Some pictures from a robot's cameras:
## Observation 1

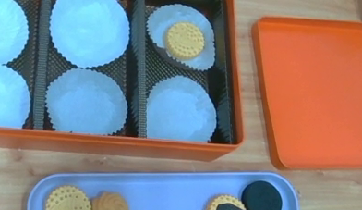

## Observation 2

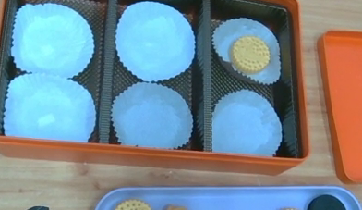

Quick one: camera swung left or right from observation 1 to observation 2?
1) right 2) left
2
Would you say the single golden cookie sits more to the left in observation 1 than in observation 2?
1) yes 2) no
1
